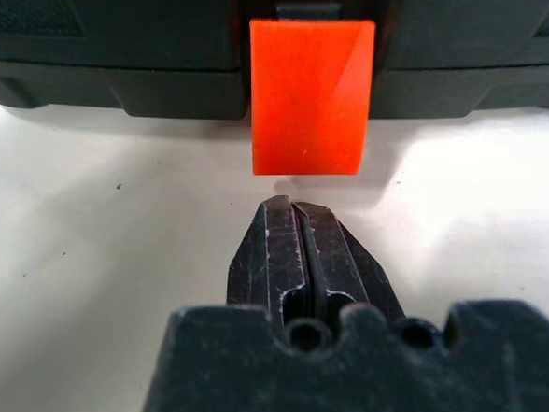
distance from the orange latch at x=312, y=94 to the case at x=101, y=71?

5.7 cm

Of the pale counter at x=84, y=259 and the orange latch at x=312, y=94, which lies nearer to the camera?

The orange latch

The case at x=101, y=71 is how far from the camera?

9.5 cm

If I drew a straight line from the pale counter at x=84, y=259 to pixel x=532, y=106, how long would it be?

15.1 cm

